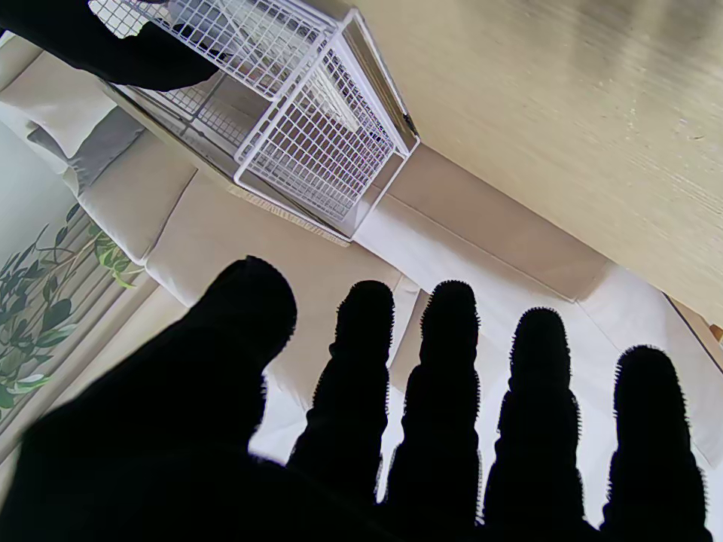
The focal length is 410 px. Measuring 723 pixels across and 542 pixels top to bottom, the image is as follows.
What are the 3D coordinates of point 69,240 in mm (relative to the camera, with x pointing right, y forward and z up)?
(-472, 704, 50)

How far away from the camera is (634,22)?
156 millimetres

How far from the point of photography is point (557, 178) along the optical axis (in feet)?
1.04

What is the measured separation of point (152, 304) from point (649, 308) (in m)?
0.68

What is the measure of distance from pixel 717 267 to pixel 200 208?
62.9 centimetres

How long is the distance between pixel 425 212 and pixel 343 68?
0.24 meters

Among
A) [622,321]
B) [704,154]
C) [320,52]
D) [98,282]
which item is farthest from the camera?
[98,282]

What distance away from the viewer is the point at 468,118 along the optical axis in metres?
0.34

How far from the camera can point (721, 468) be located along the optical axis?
420 mm

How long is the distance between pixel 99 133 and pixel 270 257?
0.40 metres

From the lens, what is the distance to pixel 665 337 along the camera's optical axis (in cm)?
46.7

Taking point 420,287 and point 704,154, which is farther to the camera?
point 420,287

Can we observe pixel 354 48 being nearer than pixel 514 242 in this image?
Yes

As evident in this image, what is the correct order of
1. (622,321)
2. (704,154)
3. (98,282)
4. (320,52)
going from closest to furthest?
(704,154) → (320,52) → (622,321) → (98,282)

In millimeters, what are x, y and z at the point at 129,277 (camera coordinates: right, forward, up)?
(-353, 656, -9)

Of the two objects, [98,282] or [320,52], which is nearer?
[320,52]

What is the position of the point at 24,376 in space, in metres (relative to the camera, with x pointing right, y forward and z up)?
(-0.512, 0.664, -0.160)

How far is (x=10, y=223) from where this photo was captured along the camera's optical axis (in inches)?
29.29

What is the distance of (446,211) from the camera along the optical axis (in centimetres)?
55.8

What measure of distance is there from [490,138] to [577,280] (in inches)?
10.44

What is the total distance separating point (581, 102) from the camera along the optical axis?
22.0cm

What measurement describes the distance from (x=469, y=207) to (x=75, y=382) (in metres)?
0.63

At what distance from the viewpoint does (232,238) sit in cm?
62.1
